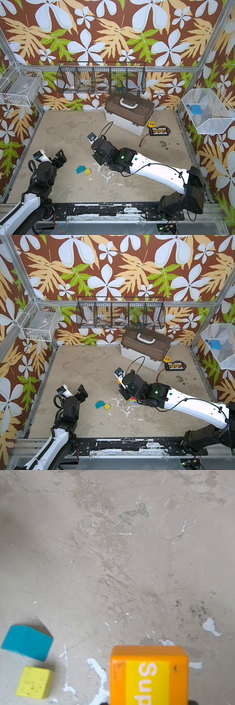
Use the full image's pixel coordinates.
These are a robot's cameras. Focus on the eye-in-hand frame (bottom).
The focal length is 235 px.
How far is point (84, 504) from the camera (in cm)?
40.7
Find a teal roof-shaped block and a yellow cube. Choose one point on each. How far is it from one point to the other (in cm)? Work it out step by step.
Teal roof-shaped block: pixel (26, 642), depth ≈ 28.5 cm
Yellow cube: pixel (34, 682), depth ≈ 26.6 cm
Offset in the image plane ≈ 4.2 cm
Depth offset = 28.5 − 26.6 = 1.9 cm
Straight-line distance = √(offset in the image plane² + depth offset²) = √(4.2² + 1.9²) = 4.6 cm
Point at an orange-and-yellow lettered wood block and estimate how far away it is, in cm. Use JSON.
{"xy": [148, 681], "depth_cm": 8.2}
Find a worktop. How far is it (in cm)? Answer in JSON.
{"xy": [100, 519], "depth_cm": 40.1}
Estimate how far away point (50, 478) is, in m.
0.417
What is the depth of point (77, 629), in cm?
32.5
